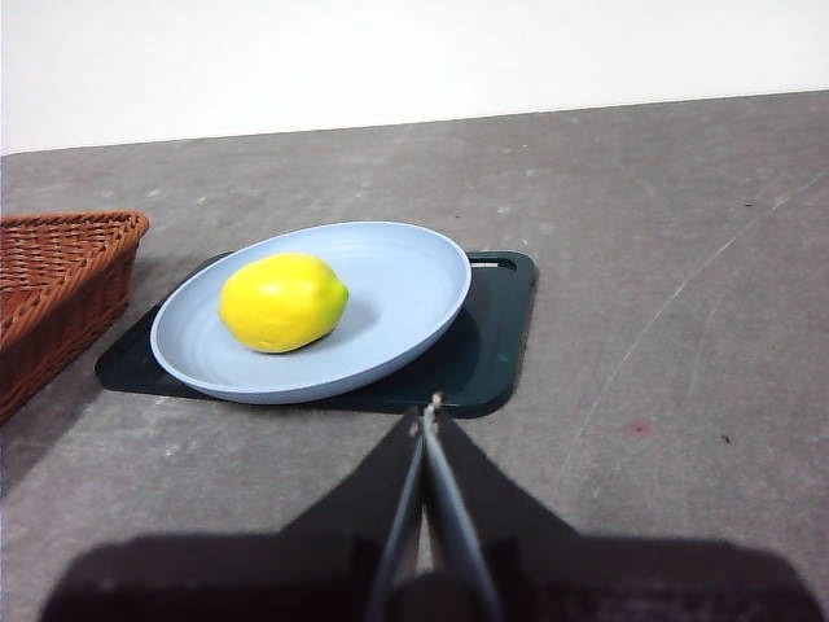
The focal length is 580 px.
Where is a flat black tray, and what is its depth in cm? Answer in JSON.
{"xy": [499, 325], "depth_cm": 35.7}
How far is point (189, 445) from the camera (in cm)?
31.7
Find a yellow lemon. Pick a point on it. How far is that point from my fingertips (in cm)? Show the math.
Where the fingertips would meet: at (429, 449), depth ~ 12.3 cm
Yellow lemon: at (283, 302), depth ~ 33.1 cm
Ahead = object depth - fingertip depth = 33.1 - 12.3 = 20.8 cm
Right of the fingertips ~ -8.1 cm
Down from the fingertips ~ -3.3 cm
Straight-line distance = sqrt(ahead**2 + right**2 + down**2) = sqrt(20.8**2 + (-8.1)**2 + (-3.3)**2) = 22.6 cm
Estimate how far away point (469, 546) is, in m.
0.08
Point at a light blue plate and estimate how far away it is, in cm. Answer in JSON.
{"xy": [403, 277], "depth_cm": 40.8}
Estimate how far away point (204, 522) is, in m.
0.27
